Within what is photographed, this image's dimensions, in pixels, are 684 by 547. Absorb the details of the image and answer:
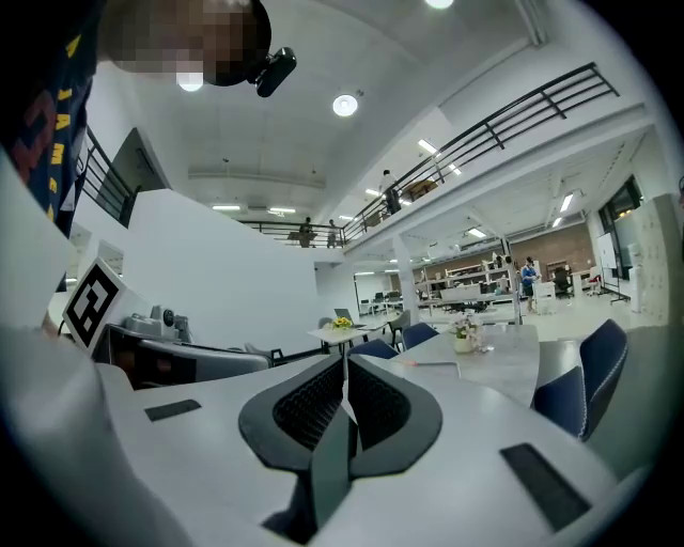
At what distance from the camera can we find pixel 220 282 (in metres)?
2.215

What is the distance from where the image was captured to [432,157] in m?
2.648

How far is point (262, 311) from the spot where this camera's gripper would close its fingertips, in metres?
2.888

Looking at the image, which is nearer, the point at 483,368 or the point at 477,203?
the point at 483,368

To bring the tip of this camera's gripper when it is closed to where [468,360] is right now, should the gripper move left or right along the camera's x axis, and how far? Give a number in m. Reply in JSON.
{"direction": "right", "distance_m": 0.570}

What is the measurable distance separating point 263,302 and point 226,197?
5.410 m

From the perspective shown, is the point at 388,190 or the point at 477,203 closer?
the point at 477,203

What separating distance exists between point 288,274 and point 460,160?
3.993 metres

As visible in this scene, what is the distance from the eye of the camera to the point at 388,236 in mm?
3858

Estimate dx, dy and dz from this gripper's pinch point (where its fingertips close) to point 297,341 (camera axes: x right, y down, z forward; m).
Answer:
(-0.870, 1.162, 2.821)

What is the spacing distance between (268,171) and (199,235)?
3.926 meters

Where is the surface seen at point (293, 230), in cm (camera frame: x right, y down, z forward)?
(-166.2, -159.1, 512.6)

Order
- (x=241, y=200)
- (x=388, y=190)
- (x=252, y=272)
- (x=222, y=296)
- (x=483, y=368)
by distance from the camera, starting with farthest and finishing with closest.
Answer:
(x=241, y=200) → (x=388, y=190) → (x=252, y=272) → (x=222, y=296) → (x=483, y=368)

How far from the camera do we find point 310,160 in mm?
4596

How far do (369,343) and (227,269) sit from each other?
2518 mm

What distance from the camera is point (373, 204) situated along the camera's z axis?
14.963 ft

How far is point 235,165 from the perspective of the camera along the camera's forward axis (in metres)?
4.017

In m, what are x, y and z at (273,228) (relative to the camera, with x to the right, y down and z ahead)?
(-2.229, -1.587, 4.772)

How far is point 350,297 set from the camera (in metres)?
6.452

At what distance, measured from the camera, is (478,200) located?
207.4 centimetres

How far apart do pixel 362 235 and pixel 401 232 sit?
138.7 cm

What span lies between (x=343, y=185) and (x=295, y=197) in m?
2.131

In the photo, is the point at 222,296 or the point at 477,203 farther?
the point at 477,203

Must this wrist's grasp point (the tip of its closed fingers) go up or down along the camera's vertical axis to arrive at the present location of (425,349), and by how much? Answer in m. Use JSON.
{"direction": "down", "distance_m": 0.361}

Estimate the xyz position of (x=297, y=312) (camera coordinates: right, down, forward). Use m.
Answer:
(-0.887, 0.669, 3.036)

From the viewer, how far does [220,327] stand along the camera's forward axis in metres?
2.114

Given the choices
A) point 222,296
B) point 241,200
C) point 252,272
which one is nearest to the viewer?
point 222,296
